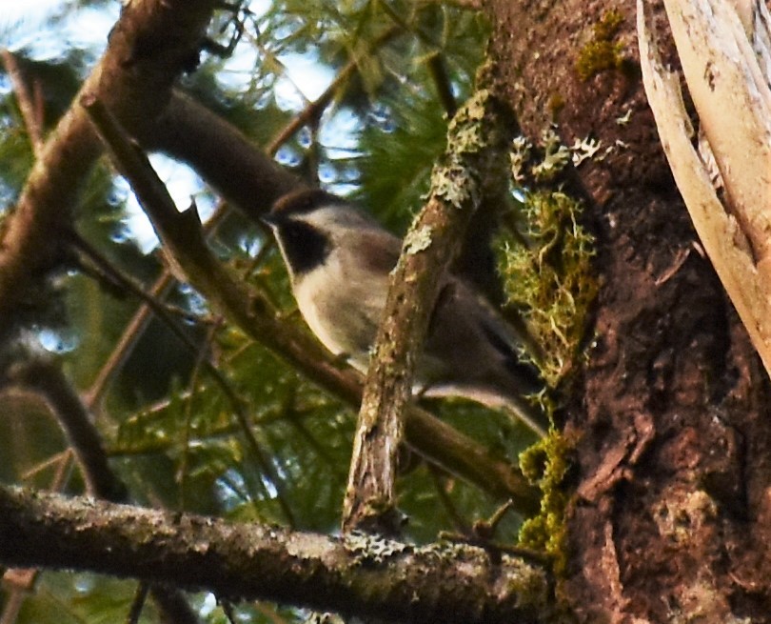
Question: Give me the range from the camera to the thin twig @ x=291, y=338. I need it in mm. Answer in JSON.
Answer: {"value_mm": 645}

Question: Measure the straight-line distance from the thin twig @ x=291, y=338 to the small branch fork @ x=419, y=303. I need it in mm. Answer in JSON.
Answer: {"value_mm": 110}

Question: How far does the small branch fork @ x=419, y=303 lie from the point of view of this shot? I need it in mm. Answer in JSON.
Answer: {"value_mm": 544}

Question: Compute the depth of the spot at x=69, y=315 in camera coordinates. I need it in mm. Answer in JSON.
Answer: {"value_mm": 749}

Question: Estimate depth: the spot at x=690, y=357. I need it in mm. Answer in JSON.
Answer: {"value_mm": 496}

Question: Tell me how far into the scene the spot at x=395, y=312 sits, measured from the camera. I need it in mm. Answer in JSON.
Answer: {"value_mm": 542}

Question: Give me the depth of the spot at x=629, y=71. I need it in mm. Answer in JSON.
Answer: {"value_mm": 525}

